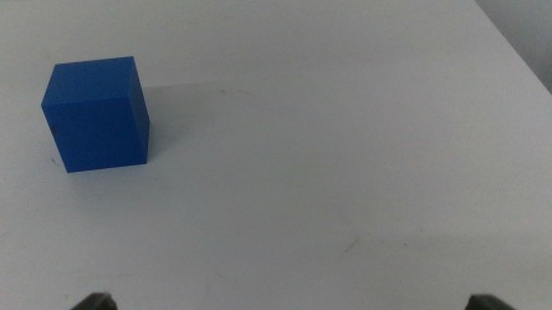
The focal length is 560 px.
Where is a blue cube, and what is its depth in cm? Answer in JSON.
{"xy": [92, 105], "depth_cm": 33.6}
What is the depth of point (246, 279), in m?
0.291
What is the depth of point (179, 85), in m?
0.443
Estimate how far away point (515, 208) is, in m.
0.318
